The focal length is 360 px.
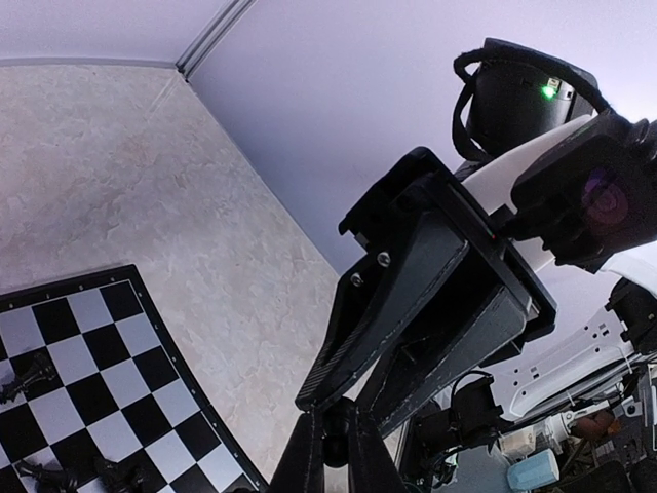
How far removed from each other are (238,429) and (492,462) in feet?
2.068

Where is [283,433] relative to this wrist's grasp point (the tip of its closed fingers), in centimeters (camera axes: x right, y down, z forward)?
(-4.8, 13.9, 24.1)

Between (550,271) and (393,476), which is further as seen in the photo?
(550,271)

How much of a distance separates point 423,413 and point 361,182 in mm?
407

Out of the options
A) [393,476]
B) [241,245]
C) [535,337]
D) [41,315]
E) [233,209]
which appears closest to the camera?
[393,476]

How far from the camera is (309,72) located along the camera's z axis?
0.586 m

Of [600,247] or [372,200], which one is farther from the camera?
[372,200]

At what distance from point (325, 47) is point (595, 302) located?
2.220 ft

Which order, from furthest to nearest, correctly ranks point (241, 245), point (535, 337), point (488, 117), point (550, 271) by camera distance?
1. point (550, 271)
2. point (241, 245)
3. point (488, 117)
4. point (535, 337)

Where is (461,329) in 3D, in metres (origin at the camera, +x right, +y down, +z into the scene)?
(0.044, 0.027, 0.113)

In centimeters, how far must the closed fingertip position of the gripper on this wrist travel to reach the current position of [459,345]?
4.8

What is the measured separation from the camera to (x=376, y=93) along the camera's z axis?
1.854 ft

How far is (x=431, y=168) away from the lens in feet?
0.460

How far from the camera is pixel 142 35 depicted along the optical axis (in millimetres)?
477

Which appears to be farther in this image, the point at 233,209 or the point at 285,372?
the point at 233,209

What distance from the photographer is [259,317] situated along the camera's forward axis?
410 mm

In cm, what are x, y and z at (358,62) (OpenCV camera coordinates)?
(4.9, -31.0, 55.4)

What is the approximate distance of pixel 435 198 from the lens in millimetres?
128

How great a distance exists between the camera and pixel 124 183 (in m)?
0.354

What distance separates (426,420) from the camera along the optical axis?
1.642ft

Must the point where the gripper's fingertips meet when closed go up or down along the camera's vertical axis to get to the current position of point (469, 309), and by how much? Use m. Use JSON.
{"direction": "up", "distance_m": 0.029}

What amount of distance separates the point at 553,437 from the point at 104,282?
1.445 meters

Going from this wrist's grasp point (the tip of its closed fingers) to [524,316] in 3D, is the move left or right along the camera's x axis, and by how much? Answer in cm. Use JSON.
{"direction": "right", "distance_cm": 7.2}

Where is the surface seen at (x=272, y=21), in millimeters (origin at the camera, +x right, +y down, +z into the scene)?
(-105, -413, 570)

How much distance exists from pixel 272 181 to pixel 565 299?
59.8cm

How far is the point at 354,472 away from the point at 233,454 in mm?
251

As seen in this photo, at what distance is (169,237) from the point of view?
1.211 ft
